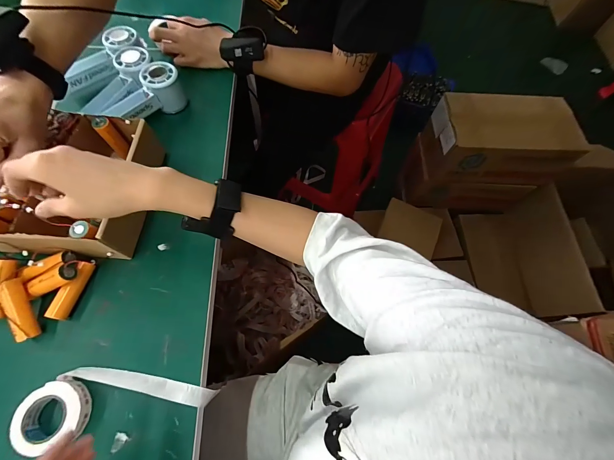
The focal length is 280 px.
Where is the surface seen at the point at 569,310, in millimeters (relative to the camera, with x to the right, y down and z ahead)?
(811, 248, 853)

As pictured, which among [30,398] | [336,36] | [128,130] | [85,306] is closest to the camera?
[30,398]

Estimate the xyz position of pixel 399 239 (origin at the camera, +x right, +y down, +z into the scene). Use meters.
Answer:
(0.316, 0.032, 0.945)

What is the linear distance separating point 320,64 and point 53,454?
598 mm

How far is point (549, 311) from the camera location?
0.954 m

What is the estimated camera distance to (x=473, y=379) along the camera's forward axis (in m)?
0.135

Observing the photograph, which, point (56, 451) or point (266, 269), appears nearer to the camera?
point (56, 451)

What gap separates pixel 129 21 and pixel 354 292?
709mm

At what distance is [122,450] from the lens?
11.67 inches

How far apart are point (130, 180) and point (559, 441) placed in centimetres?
31.3

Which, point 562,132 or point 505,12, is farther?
point 505,12

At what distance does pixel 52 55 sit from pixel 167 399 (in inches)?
17.17

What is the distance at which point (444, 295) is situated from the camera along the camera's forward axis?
0.182 metres

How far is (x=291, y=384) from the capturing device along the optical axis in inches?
19.33

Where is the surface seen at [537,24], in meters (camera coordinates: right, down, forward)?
(0.975, -0.872, 1.169)

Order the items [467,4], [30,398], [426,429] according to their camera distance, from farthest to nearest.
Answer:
1. [467,4]
2. [30,398]
3. [426,429]

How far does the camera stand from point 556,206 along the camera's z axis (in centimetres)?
90.6

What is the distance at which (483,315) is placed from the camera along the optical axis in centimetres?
15.5

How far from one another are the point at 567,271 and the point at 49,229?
1.246m

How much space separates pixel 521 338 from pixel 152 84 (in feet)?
1.778

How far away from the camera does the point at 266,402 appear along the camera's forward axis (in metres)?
0.474

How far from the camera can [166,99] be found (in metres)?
0.462

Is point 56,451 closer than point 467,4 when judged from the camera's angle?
Yes
